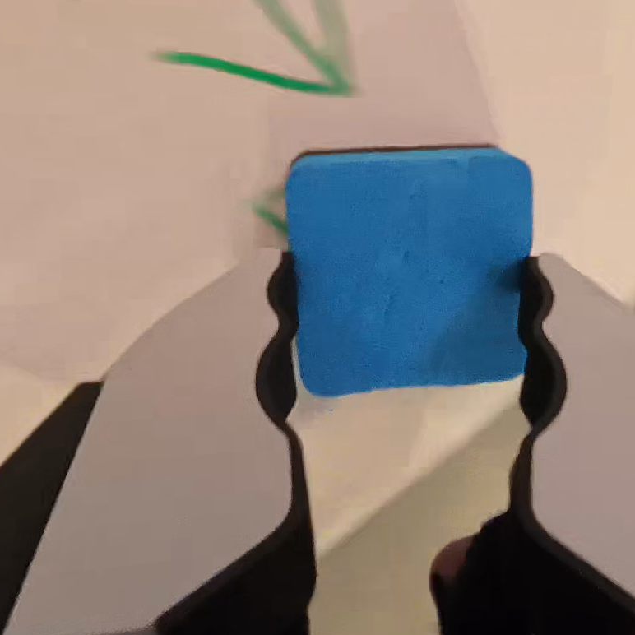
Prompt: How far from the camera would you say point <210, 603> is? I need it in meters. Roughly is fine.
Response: about 0.07m

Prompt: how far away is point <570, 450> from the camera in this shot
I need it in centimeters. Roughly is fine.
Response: about 8cm

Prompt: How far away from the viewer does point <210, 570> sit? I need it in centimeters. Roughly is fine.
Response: about 7cm

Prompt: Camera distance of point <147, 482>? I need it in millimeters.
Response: about 81mm

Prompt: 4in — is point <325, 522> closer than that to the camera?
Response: no

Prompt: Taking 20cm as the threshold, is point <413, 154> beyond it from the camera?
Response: no

